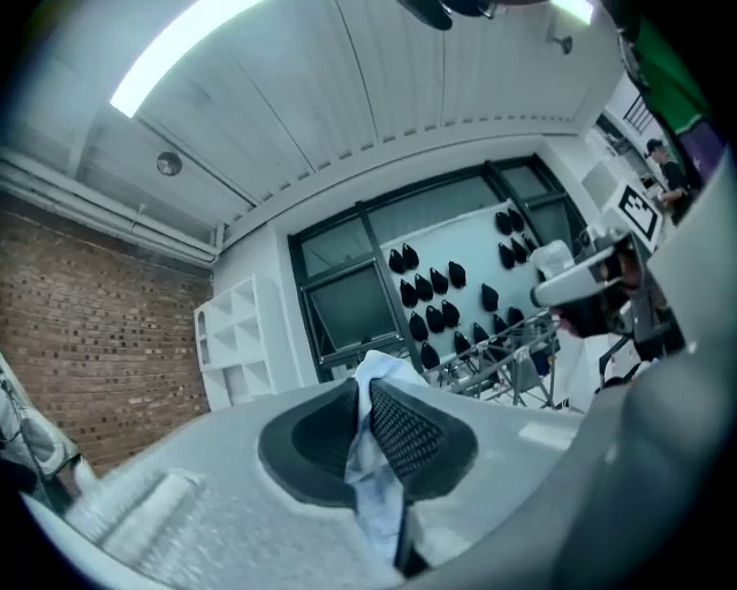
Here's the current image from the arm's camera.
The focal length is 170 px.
- How far is point <282, 391> located from point <209, 304> (m)? Answer in JSON.
- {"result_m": 1.16}
- Between point <209, 304> and point <268, 217>, which is nearer the lens? Answer in JSON.
- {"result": "point <209, 304>"}
- From the camera's point of view, is point <473, 282> or point <357, 318> farther away? Answer in JSON.
- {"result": "point <357, 318>"}
- Tell me the distance from the viewpoint to point <299, 377>. Give it in m. Answer in JSON.
- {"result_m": 1.35}
- checking depth order, point <316, 380> or point <282, 391> nearer the camera? Answer in JSON.
- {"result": "point <282, 391>"}
